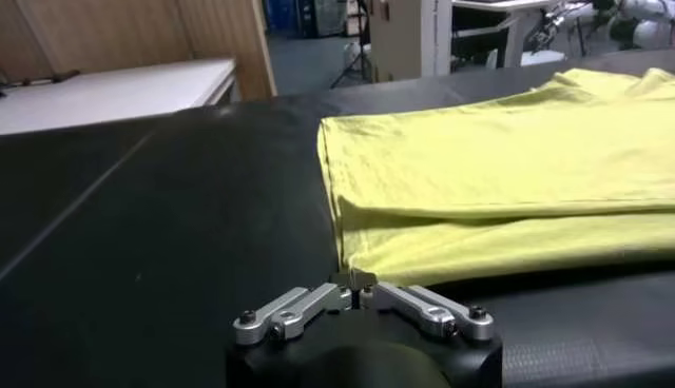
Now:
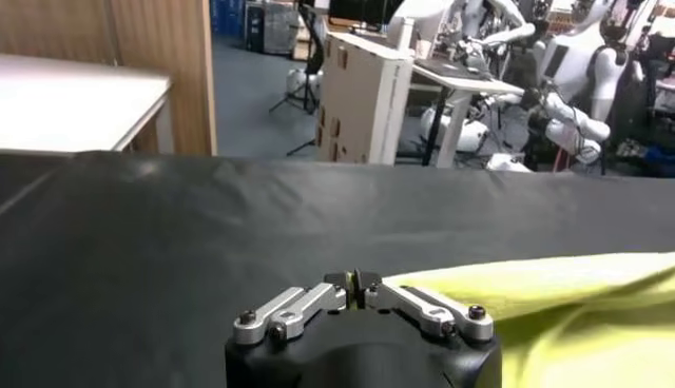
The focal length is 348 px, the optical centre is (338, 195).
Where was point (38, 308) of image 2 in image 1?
[170, 184]
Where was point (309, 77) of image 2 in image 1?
[363, 47]
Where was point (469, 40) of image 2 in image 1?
out of view
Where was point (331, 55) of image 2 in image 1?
[374, 12]
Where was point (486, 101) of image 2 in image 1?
[554, 22]
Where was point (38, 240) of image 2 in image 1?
[162, 157]
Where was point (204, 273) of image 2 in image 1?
[269, 158]
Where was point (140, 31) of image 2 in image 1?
[205, 27]
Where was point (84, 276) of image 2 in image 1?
[193, 169]
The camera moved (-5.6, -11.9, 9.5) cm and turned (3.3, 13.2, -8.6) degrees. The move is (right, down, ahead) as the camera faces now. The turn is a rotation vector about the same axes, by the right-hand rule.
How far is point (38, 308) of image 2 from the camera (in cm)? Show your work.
In image 1: (170, 184)
Lens distortion: small
Without the rotation = (170, 184) rotated by (-3.3, -13.2, 8.6) degrees = (60, 168)
Parallax in y = 168 - 308 = -140 px
Pixels from centre = 168 - 195 = -27 px
Depth = (focal length · move down - pixels from centre · move ahead) / parallax = (348 · (-11.9) - (-27) · 9.5) / (-140) = (-4141.2 - (-256.5)) / (-140) = -3884.7 / (-140) = 27.7 cm
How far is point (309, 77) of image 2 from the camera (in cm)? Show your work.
In image 1: (363, 47)
Lens distortion: small
Without the rotation = (363, 47) rotated by (-3.3, -13.2, 8.6) degrees = (303, 69)
Parallax in y = 69 - 77 = -8 px, too small to triangulate
Estimated depth ≈ 365.9 cm
